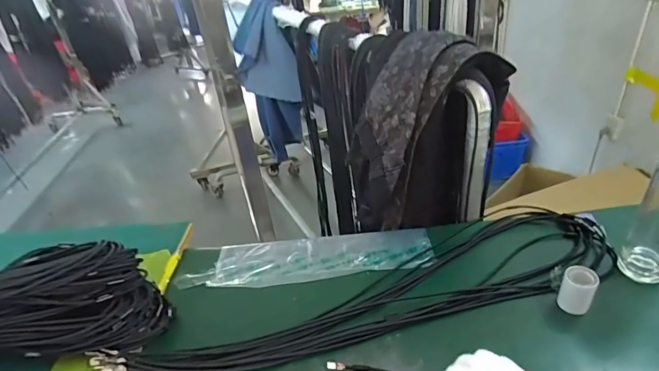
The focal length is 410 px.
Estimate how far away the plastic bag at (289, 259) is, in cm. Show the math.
Edges: (177, 279), (434, 252)
True size: about 41.7 cm
Apparent size = sqrt((434 - 177)^2 + (279 - 252)^2) = 258 px
Depth = focal length * true size / apparent size = 410 * 41.7 / 258 = 66.3 cm
